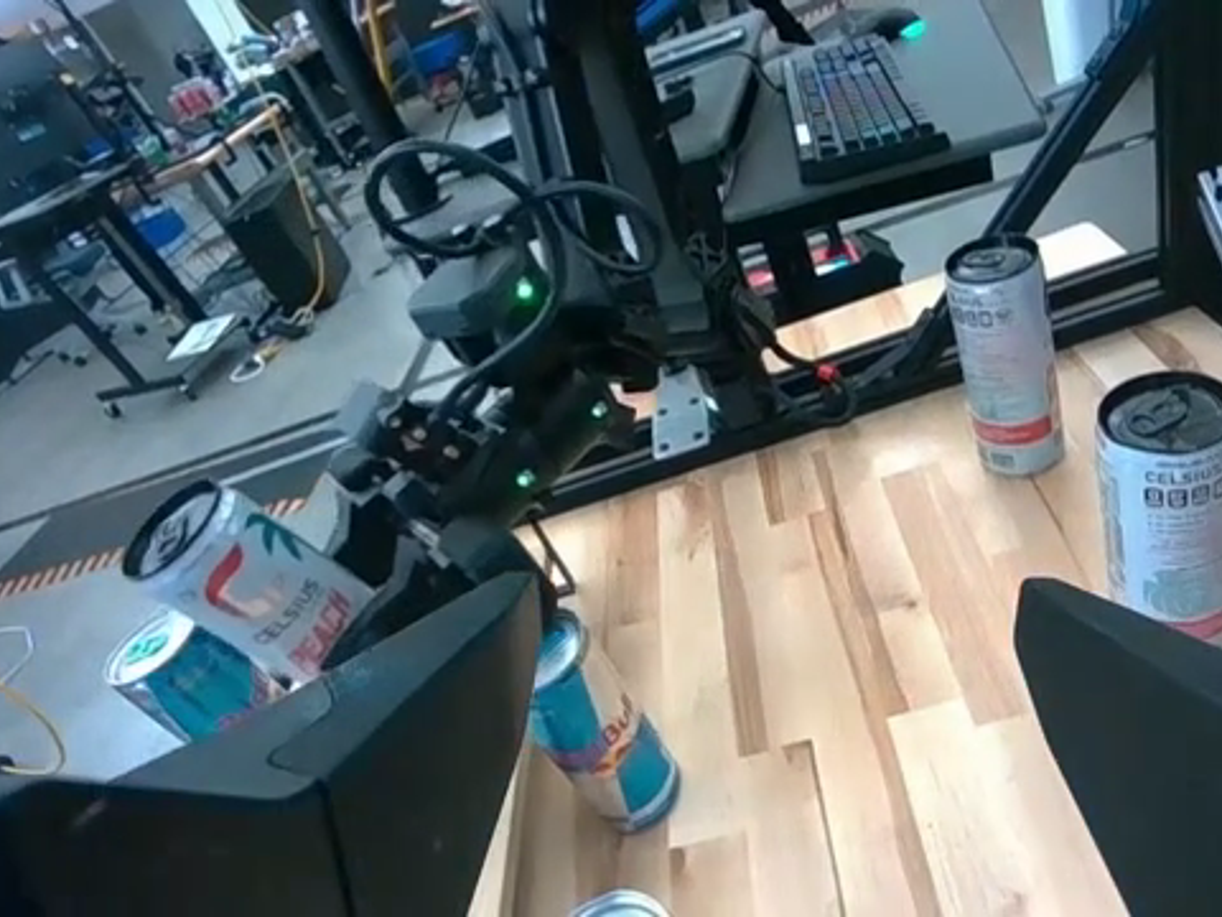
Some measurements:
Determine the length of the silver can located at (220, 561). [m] 0.098 meters
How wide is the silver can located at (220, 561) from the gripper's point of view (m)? 0.055 meters
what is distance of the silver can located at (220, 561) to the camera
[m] 0.352 meters
